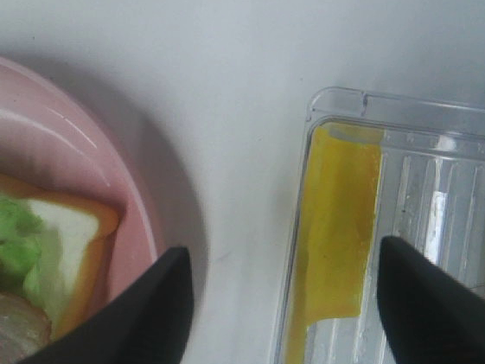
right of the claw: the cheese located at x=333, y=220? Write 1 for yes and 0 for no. 1
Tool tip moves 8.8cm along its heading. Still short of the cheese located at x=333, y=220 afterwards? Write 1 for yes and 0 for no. 0
